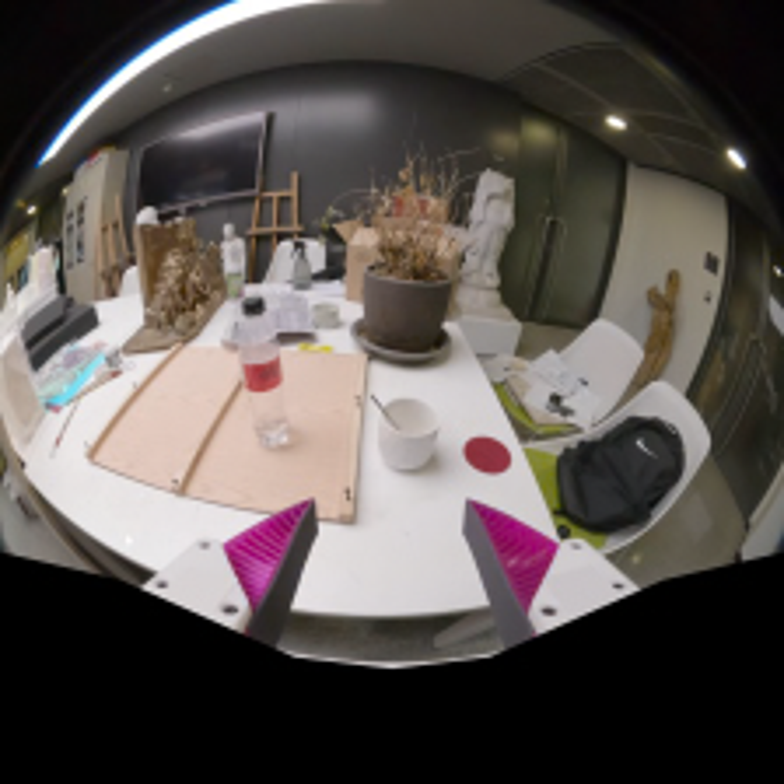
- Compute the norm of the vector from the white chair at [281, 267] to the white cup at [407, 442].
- About 2014 mm.
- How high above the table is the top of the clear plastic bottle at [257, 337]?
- About 237 mm.
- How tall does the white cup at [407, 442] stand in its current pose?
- About 88 mm.
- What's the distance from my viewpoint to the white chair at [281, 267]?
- About 1987 mm.
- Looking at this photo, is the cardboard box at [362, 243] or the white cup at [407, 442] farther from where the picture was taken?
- The cardboard box.
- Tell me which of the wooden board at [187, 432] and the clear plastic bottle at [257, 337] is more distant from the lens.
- The wooden board.
